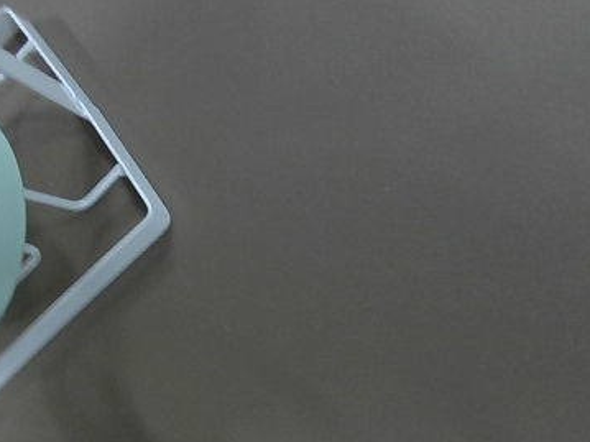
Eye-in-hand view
Relative to the camera, pixel column 160, row 426 sits at a depth of 28 cm.
The vector from pixel column 209, row 391 to pixel column 114, row 2 has a length of 17 cm.
The range offset of pixel column 114, row 2 beyond pixel column 406, row 64 is 5 cm.
The distance from the camera to pixel column 209, row 391 is 28 cm.
Between pixel column 559, row 271 and pixel column 30, row 373, the one more in the foreground is pixel column 559, row 271.
Pixel column 324, row 327 is at a depth of 27 cm.
